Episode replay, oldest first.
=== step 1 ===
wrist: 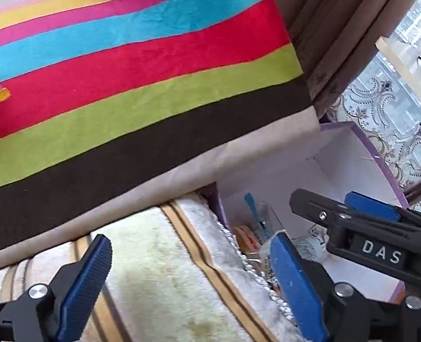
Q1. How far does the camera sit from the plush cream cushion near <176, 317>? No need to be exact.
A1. About 115 mm

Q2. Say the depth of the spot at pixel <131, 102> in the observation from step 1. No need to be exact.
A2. About 223 mm

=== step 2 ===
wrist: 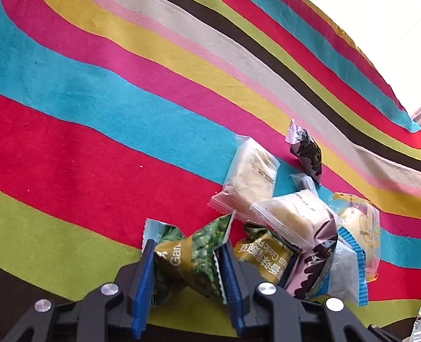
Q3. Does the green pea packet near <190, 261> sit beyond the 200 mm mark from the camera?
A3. No

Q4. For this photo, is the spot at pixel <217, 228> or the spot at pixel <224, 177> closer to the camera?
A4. The spot at pixel <217, 228>

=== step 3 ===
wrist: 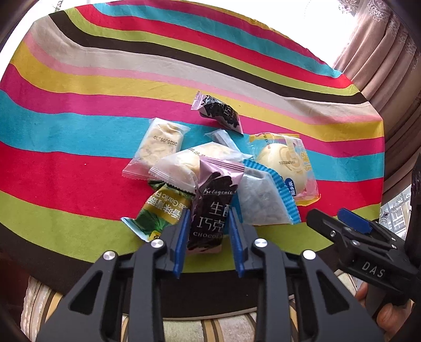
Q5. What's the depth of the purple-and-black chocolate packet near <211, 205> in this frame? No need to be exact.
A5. About 115 mm

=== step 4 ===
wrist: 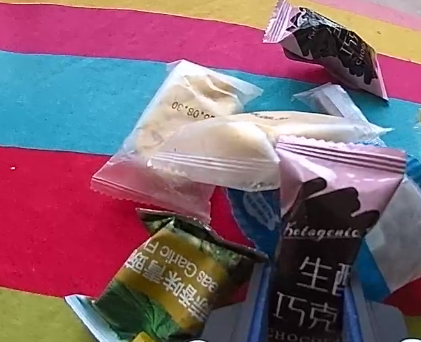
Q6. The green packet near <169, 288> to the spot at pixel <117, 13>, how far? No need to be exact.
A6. About 184 mm

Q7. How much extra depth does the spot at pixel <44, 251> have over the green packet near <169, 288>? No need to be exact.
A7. About 28 mm

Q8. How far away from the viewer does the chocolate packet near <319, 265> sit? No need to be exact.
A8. About 107 mm

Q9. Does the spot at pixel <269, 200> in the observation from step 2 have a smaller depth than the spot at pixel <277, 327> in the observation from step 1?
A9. No

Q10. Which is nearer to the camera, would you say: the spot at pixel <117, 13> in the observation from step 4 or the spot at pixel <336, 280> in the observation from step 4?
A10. The spot at pixel <336, 280> in the observation from step 4

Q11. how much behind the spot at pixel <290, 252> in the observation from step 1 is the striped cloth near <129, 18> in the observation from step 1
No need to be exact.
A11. About 184 mm

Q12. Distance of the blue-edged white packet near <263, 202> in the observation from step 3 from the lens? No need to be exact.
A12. About 128 mm

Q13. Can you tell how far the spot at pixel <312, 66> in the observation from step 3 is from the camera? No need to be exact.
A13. About 393 mm

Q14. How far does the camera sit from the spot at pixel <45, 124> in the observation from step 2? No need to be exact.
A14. About 133 mm

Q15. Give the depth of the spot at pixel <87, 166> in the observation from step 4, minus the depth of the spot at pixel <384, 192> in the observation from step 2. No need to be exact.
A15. -196 mm

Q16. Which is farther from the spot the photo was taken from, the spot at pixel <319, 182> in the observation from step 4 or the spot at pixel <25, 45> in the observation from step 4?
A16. The spot at pixel <25, 45> in the observation from step 4

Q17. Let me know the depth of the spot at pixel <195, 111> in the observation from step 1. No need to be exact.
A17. About 241 mm

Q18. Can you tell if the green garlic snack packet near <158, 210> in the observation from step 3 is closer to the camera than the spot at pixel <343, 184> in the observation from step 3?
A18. Yes

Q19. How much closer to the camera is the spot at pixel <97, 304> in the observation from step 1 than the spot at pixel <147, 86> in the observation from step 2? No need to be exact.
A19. 87 mm

